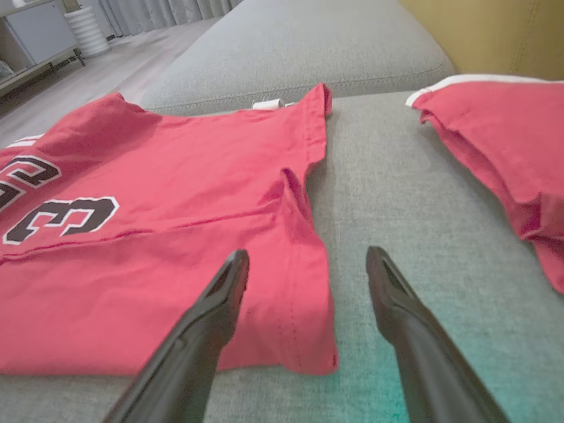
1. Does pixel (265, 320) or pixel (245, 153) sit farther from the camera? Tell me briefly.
For pixel (265, 320) versus pixel (245, 153), the deeper object is pixel (245, 153).
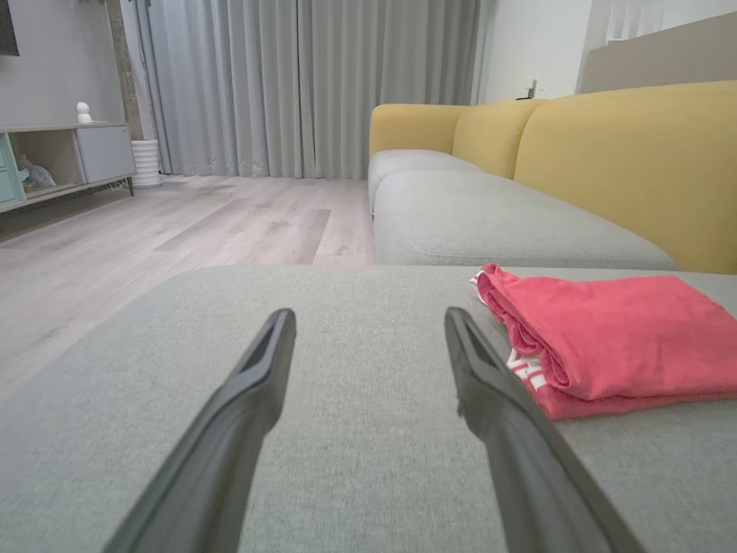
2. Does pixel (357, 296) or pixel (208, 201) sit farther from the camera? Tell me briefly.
For pixel (357, 296) versus pixel (208, 201), the deeper object is pixel (208, 201).
